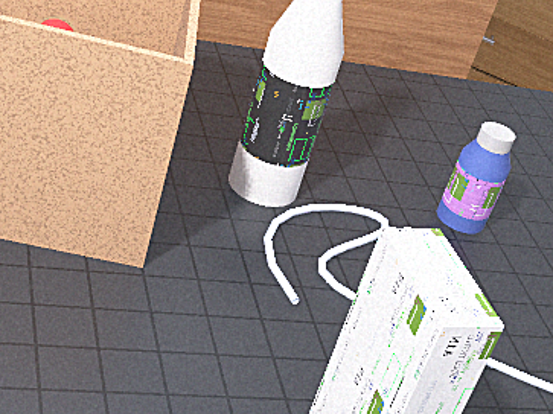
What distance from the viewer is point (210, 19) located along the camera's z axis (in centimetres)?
146.5

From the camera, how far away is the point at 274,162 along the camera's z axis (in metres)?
0.934

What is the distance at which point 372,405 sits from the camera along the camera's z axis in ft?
2.104

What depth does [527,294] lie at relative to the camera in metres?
0.954

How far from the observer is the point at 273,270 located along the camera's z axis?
87.9 centimetres

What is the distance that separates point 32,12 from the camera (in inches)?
37.08

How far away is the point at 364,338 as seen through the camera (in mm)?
653
